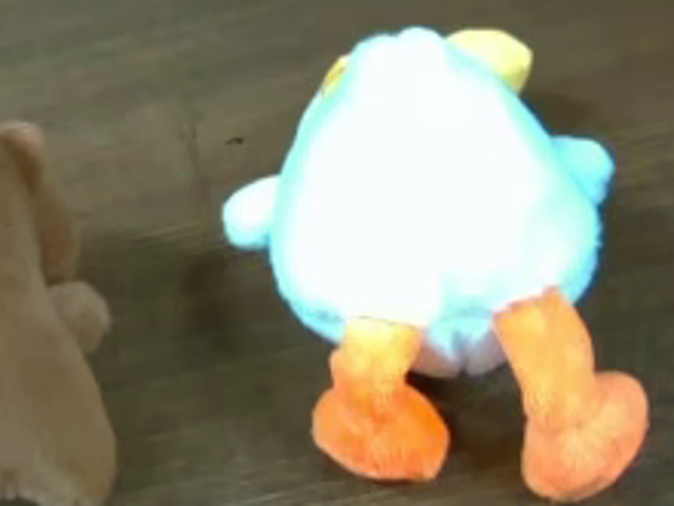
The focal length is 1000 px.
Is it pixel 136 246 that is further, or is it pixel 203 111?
pixel 203 111

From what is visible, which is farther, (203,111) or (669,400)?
(203,111)

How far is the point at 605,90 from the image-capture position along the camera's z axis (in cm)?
35.1

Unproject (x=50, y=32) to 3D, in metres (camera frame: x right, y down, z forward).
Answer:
(-0.118, -0.092, 0.399)

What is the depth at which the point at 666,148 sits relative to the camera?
33.0cm

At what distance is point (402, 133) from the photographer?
0.740 ft

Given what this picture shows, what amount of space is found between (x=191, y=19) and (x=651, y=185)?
182 mm

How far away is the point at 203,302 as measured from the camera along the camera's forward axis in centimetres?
29.5

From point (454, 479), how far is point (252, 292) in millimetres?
81

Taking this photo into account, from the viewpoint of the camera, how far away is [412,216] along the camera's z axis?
22.4 cm

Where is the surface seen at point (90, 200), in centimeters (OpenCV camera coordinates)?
(-8.3, -1.8, 32.7)

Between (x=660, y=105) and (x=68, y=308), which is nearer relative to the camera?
(x=68, y=308)

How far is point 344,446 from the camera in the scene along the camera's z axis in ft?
0.792

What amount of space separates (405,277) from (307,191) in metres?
0.031

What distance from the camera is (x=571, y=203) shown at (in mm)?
236

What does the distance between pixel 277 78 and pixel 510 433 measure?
164mm

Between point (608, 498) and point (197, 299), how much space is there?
12.2 cm

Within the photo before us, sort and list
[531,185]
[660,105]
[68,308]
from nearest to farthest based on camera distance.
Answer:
1. [531,185]
2. [68,308]
3. [660,105]

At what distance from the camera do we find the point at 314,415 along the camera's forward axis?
26.6 centimetres

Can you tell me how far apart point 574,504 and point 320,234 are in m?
0.087

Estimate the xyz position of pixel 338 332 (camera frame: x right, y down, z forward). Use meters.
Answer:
(-0.001, 0.019, 0.240)

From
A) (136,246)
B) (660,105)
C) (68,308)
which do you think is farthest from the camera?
(660,105)

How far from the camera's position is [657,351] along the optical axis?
10.95 inches
